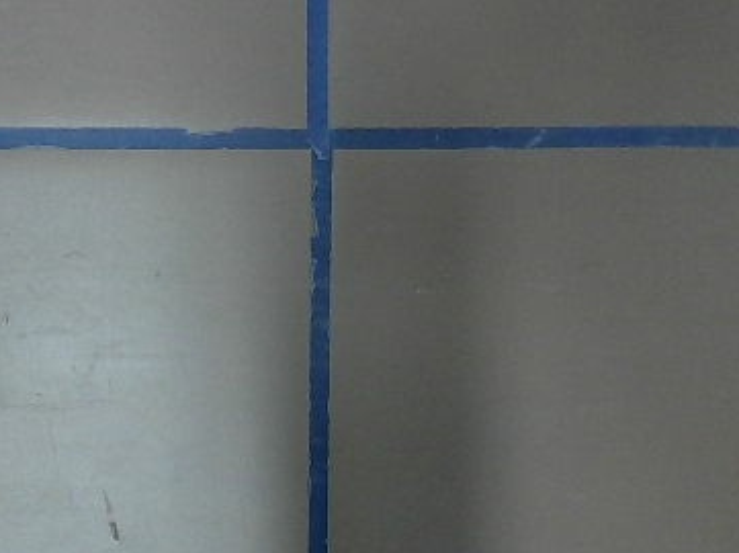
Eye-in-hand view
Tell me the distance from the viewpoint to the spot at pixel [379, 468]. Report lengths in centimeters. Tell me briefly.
Somewhere near 47.9cm.
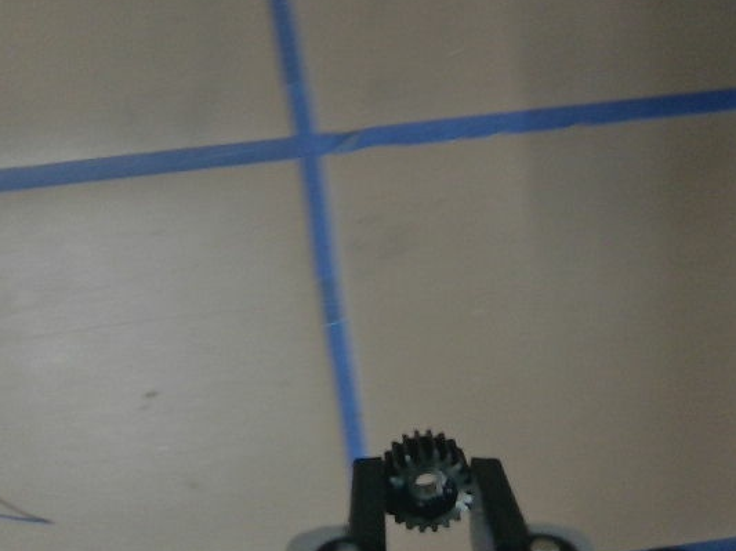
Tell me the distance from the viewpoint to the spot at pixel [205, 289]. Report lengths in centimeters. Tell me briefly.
Somewhere near 30.3cm.
